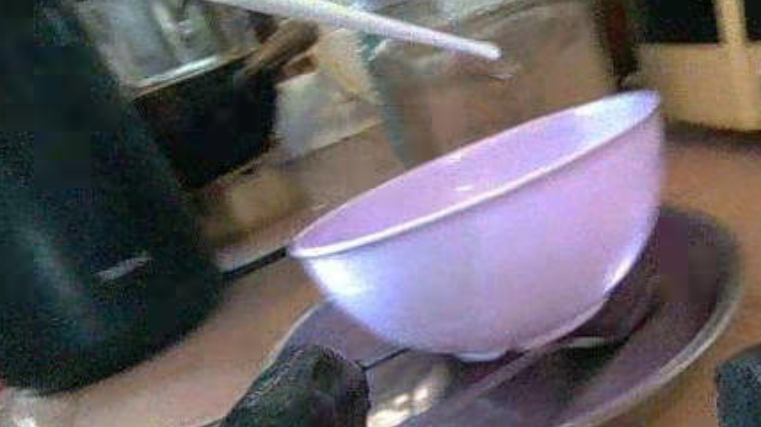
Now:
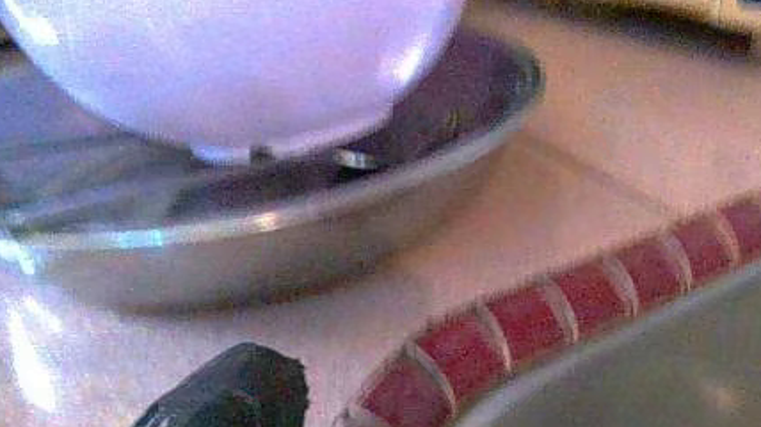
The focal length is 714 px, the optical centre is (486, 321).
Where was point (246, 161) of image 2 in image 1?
[502, 358]
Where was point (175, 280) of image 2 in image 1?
out of view
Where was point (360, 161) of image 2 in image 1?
[592, 342]
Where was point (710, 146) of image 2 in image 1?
out of view
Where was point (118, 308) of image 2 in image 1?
out of view
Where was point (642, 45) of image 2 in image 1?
out of view
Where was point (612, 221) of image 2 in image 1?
out of view
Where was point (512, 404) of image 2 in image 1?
out of view
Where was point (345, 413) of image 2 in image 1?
out of view
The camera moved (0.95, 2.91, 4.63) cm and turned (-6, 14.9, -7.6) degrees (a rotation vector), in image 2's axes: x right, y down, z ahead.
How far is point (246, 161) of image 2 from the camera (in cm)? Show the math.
Match in image 1: (502, 358)
Lens distortion: small
Without the rotation = (502, 358) rotated by (6, -14.9, 7.6) degrees = (313, 272)
Shift in y = 272 - 161 = 111 px
Pixels from centre = 272 - 321 = -49 px
Depth = (focal length × move down - pixels from centre × move ahead) / shift = (714 × 2.91 - (-49) × 4.63) / 111 = (2077.74 - (-226.87)) / 111 = 2304.61 / 111 = 20.8 cm
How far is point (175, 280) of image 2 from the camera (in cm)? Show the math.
Match in image 1: out of view, so can't triangulate
Depth ≈ 15.1 cm
